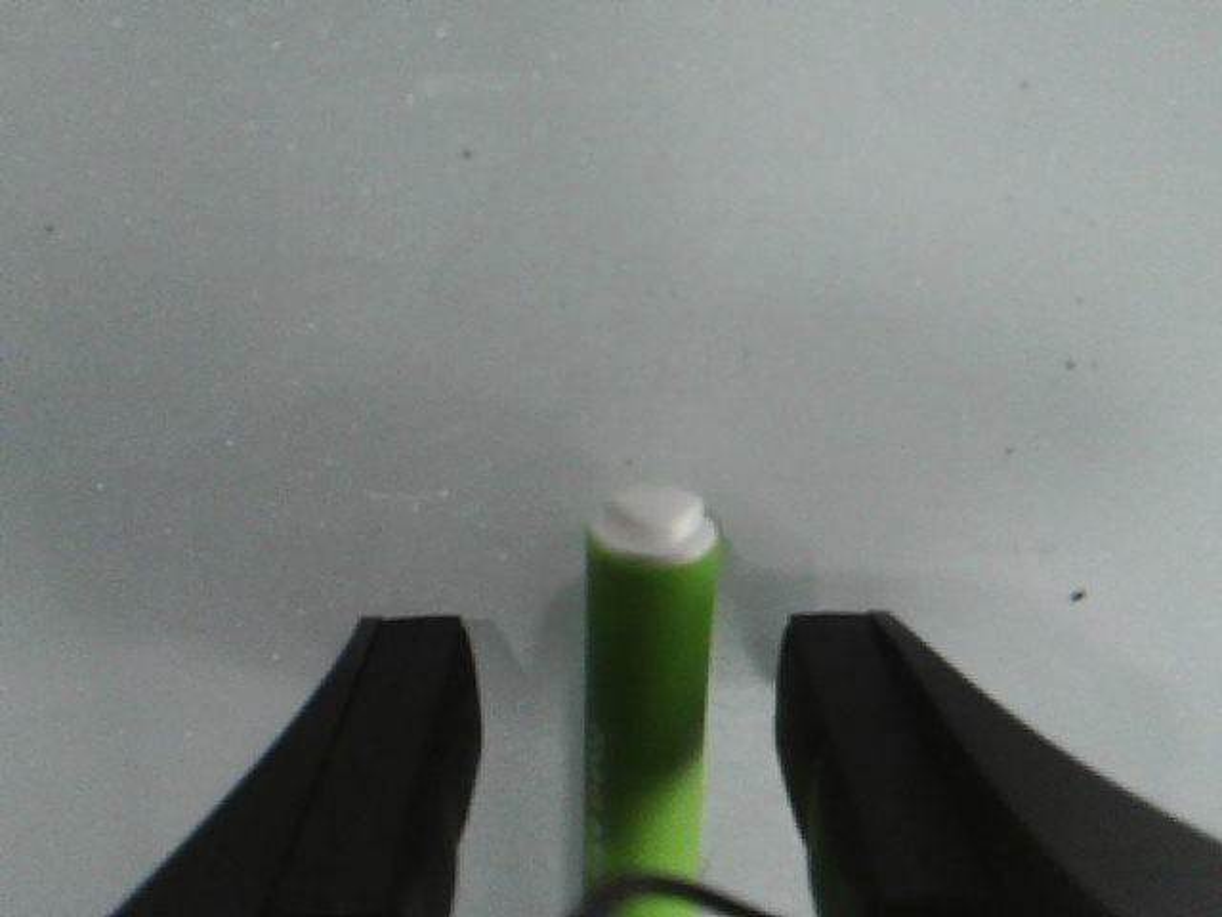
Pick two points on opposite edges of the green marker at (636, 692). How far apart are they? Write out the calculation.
Actual size ≈ 1.6 cm
Opposite edges: (584, 691), (706, 694)
Size in pixels = √((706 − 584)² + (694 − 691)²) = 122 px
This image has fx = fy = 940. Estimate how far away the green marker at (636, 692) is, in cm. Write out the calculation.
Distance from the camera = focal length × actual size ÷ size in pixels = 940 × 1.6 ÷ 122 = 12.3 cm
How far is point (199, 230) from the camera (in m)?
0.111
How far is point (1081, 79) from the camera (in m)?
0.110
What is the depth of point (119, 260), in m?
0.111
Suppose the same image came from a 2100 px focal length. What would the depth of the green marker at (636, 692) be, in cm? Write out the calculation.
Distance from the camera = focal length × actual size ÷ size in pixels = 2100 × 1.6 ÷ 122 = 27.5 cm
